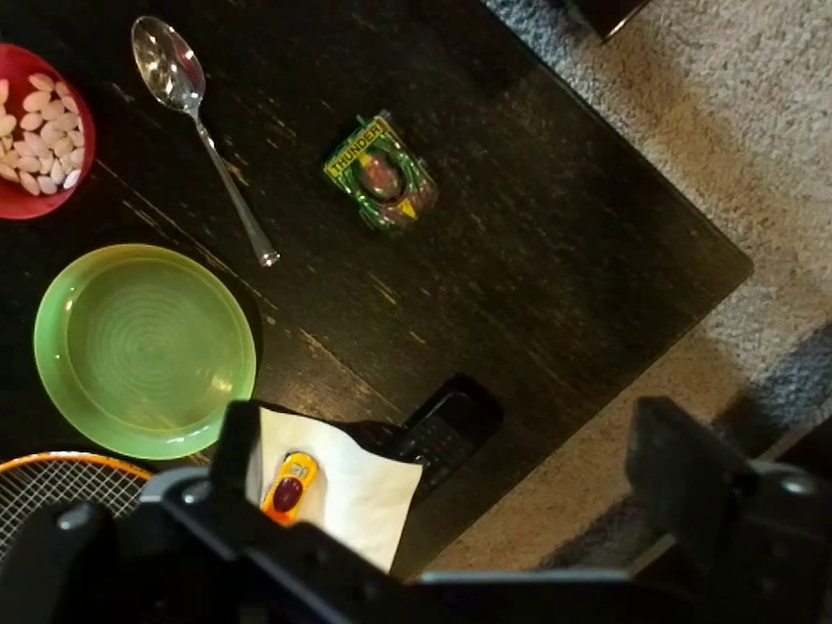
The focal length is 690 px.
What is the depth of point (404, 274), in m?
0.542
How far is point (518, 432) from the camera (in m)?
0.570
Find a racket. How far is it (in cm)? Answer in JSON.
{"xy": [40, 479], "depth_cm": 62.7}
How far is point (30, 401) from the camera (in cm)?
61.2
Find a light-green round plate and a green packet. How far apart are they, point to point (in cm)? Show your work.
Light-green round plate: pixel (146, 350), depth ≈ 58.2 cm
Green packet: pixel (375, 170), depth ≈ 47.1 cm
Difference in the image plane ≈ 22.3 cm
Depth difference = 58.2 - 47.1 = 11.1 cm
Distance = √(difference in the image plane² + depth difference²) = √(22.3² + 11.1²) = 24.9 cm
